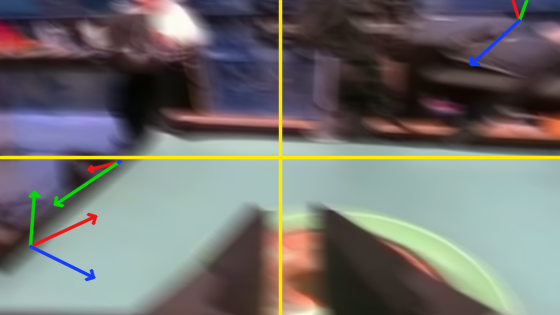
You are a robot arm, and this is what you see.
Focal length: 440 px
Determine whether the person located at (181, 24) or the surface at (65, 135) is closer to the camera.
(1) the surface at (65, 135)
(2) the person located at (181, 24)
(2) the person located at (181, 24)
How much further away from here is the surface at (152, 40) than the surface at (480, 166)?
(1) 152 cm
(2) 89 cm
(1) 152 cm
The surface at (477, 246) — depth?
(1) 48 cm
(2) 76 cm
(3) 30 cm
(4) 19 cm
(1) 48 cm
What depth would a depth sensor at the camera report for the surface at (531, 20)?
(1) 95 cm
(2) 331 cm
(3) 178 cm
(2) 331 cm
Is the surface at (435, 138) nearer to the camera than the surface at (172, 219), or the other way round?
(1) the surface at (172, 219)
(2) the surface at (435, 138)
(1) the surface at (172, 219)
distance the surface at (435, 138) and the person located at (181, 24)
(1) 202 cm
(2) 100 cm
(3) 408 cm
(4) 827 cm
(1) 202 cm
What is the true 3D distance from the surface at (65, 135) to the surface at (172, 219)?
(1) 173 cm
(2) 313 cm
(2) 313 cm
